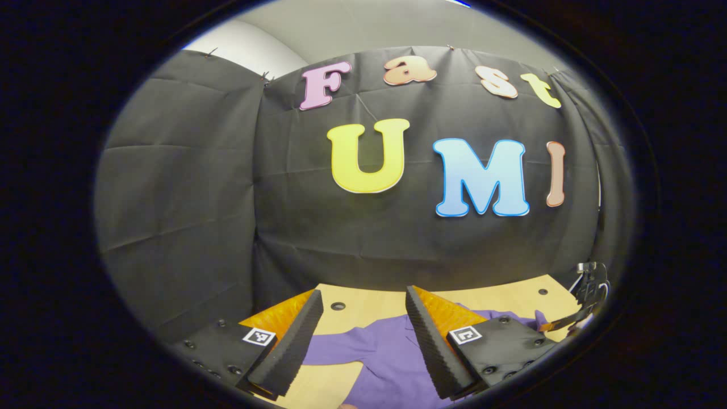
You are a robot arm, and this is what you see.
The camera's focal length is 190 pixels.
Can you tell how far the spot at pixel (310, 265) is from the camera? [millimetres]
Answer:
about 806 mm
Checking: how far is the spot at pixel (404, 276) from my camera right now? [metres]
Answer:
about 0.667 m
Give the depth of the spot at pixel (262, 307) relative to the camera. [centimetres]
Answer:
about 84.0 cm
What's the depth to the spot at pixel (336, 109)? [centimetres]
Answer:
about 76.7 cm
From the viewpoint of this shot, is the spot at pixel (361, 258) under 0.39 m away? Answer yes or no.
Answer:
no
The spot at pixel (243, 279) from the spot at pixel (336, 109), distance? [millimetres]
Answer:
about 1132 mm
